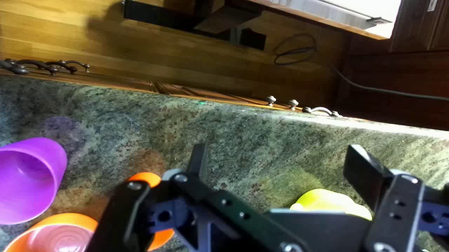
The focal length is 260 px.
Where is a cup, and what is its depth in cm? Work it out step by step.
Location: (25, 193)
Edge pixels: (33, 138), (33, 218)
Size in pixels = 218 - 138 = 80 px
True size ≈ 9.0 cm
Depth = focal length × true size / size in pixels = 260 × 9.0 / 80 = 29.2 cm
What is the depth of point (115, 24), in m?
1.07
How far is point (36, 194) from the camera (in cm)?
30.3
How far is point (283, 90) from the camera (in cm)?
140.5
